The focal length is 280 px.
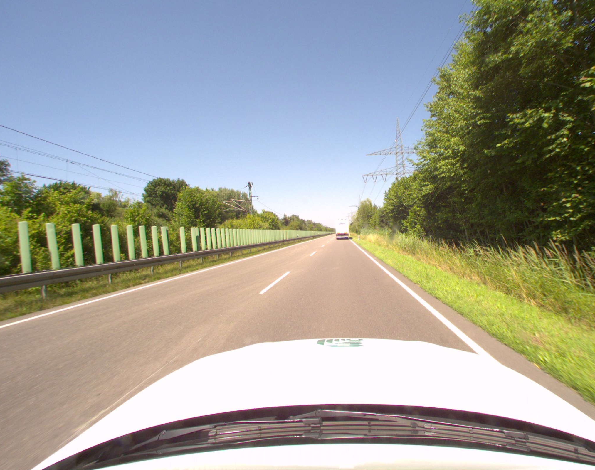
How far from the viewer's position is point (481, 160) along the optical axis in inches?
388

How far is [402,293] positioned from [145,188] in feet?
253

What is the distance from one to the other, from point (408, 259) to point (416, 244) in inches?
143

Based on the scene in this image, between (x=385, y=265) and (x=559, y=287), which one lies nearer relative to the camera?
(x=559, y=287)

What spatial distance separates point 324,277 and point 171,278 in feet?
18.4

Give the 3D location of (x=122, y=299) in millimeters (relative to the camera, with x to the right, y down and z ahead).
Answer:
(-4181, 1554, 7611)

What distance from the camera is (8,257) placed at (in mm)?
9862

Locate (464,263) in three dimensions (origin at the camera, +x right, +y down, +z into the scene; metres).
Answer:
(5.60, 0.94, 8.88)

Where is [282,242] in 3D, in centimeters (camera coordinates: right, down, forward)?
(-168, 102, 3713)

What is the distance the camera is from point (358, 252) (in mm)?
20114

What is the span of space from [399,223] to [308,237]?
3440 cm

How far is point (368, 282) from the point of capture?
8.36 meters

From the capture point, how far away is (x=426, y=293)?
6.57 meters

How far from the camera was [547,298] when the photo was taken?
503 centimetres

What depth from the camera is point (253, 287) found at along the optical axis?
8.31 meters

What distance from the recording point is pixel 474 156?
9.90 m

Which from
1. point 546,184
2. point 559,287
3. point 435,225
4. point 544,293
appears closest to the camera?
point 559,287

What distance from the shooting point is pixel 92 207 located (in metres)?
13.9

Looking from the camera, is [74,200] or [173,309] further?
[74,200]

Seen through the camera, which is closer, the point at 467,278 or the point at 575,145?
the point at 575,145

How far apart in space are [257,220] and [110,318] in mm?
30695

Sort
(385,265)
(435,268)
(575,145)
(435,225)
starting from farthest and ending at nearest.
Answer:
1. (435,225)
2. (385,265)
3. (435,268)
4. (575,145)

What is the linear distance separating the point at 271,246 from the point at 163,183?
5318cm
